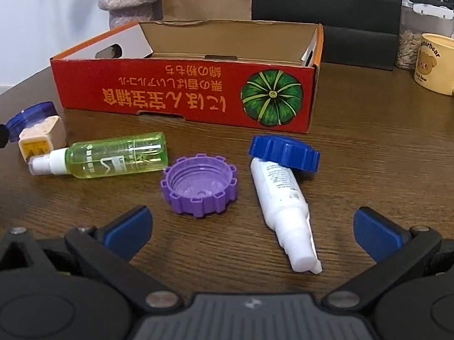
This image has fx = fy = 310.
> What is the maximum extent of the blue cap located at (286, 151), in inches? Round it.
~2 inches
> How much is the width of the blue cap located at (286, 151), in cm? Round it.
~2 centimetres
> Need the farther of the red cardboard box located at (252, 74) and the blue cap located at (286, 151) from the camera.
the red cardboard box
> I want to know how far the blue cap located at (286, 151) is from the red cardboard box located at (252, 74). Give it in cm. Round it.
~10 centimetres
